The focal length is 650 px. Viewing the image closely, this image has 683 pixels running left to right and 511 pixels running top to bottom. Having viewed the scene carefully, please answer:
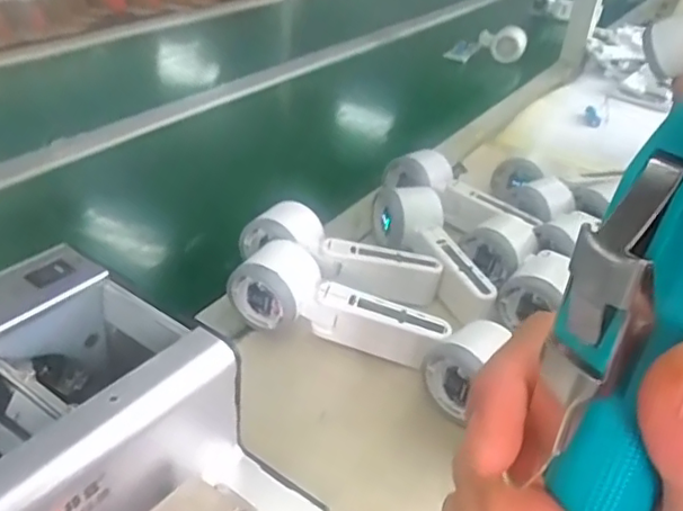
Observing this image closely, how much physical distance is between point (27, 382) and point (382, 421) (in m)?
0.243

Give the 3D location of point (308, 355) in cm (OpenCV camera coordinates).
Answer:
(-2.5, 7.4, 48.1)

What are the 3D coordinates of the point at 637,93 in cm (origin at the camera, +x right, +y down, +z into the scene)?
(46.0, -25.2, 100.7)

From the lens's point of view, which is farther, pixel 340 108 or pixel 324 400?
pixel 340 108

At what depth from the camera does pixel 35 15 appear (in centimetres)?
116.0

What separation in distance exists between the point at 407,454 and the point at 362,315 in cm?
10.2

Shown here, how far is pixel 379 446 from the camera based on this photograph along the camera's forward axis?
0.423 meters

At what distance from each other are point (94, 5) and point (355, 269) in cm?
96.7

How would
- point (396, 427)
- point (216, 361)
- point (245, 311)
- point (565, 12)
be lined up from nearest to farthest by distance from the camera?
point (216, 361), point (396, 427), point (245, 311), point (565, 12)

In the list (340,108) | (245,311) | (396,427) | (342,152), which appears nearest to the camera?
(396,427)

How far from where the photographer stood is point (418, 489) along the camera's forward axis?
395 mm

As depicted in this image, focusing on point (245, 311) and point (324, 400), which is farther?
point (245, 311)

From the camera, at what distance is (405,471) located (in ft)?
1.332

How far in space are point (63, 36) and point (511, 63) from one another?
0.822 metres

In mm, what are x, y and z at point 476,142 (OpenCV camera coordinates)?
(174, -146, 835)

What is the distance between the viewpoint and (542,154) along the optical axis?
2.660 feet

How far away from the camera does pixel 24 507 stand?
21.6cm

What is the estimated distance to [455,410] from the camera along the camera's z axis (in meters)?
0.445

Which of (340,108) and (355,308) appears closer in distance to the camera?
(355,308)

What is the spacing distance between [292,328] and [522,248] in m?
0.227

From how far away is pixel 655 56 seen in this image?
0.646 metres

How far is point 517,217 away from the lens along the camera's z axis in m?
0.604

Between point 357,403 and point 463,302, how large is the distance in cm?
12.8
